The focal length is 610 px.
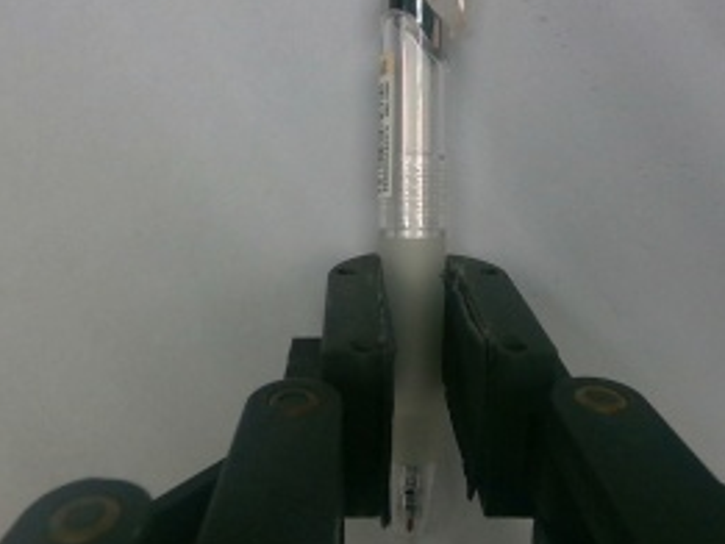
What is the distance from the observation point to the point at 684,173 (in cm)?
11.0

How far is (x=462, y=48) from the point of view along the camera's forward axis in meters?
0.108

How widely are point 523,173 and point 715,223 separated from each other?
36 mm

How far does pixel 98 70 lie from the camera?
0.110 meters

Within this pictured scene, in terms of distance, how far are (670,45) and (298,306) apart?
8.2 cm

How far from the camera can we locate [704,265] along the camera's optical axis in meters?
0.111

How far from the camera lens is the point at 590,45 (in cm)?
10.8

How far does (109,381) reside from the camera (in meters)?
0.116

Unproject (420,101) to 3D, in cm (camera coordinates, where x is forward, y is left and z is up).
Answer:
(9.0, -0.9, 2.6)

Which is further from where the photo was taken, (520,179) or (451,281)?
(520,179)

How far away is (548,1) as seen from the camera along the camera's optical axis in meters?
0.107

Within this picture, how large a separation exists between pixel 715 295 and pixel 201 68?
0.340ft

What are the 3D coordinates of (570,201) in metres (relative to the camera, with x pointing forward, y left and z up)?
(0.111, -0.038, 0.013)

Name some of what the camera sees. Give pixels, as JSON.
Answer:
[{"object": "clear pen", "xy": [412, 148]}]

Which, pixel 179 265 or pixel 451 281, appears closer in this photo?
pixel 451 281

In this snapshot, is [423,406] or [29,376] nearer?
[423,406]

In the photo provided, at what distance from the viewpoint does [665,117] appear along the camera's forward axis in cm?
10.9

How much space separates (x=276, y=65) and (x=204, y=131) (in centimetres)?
1.8
